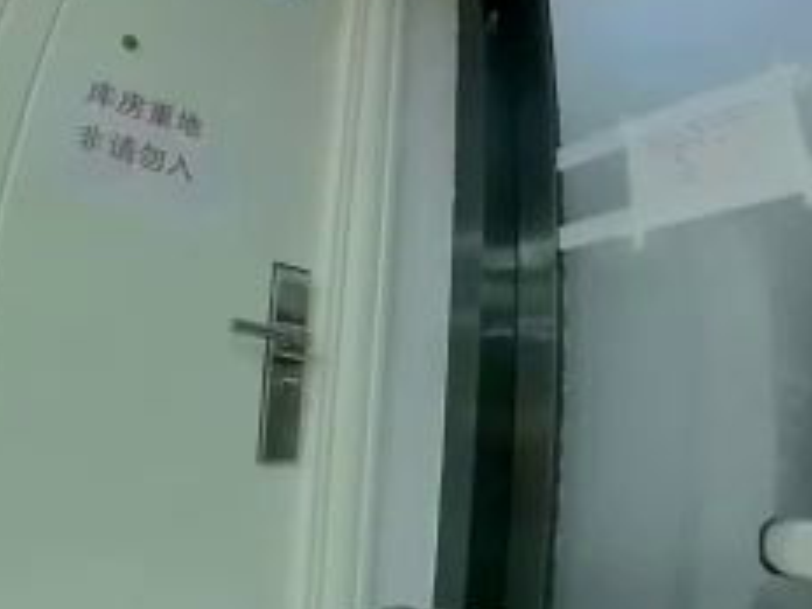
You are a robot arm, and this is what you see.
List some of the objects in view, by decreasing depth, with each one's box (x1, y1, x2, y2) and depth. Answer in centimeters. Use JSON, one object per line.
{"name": "white paper sign", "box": [626, 74, 812, 231], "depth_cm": 82.8}
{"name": "white paper sign", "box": [60, 80, 217, 210], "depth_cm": 73.1}

